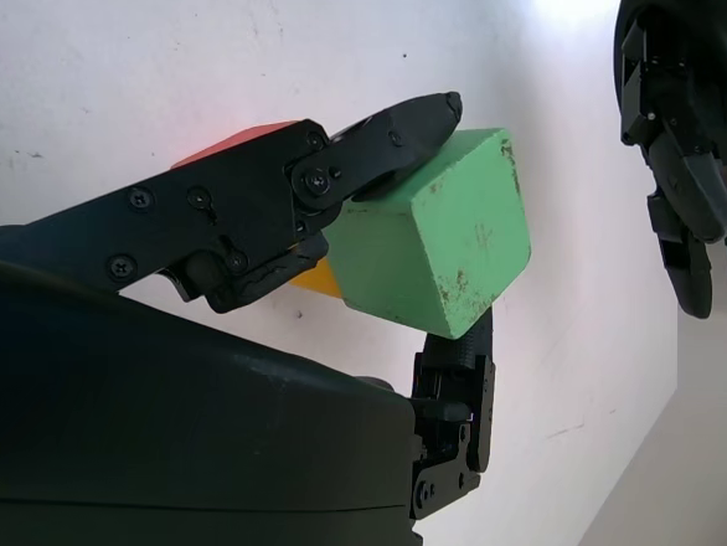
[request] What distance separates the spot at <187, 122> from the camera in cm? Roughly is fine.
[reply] around 23 centimeters
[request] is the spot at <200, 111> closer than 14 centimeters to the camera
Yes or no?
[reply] no
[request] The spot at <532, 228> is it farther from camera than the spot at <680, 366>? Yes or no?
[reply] no
